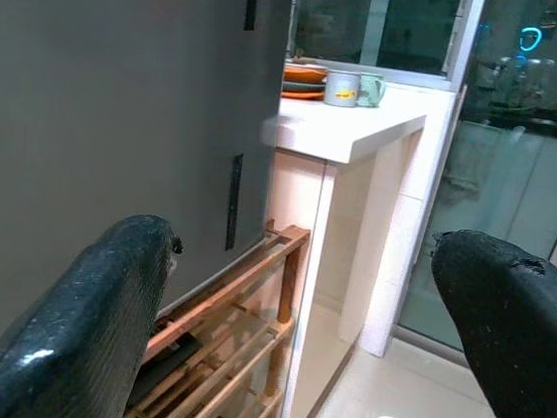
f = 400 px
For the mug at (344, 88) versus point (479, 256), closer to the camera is point (479, 256).
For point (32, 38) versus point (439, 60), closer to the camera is point (32, 38).
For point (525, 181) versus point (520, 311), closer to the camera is point (520, 311).
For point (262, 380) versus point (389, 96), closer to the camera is point (262, 380).
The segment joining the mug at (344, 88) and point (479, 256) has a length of 0.895 meters.
